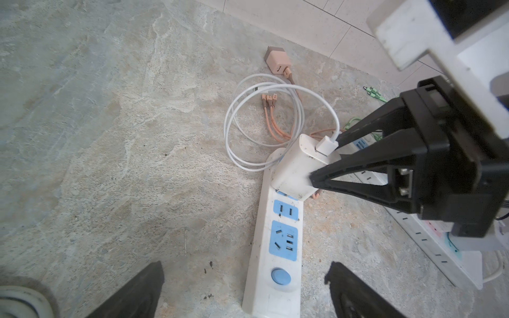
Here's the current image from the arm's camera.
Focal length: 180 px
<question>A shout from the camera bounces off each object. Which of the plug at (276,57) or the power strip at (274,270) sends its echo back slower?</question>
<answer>the plug</answer>
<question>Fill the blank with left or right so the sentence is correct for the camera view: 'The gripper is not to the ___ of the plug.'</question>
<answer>right</answer>
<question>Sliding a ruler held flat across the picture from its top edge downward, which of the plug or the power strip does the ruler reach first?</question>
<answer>the plug</answer>
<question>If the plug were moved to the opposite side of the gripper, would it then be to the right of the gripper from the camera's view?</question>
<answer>no</answer>
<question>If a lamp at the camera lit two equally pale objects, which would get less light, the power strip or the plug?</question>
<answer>the plug</answer>
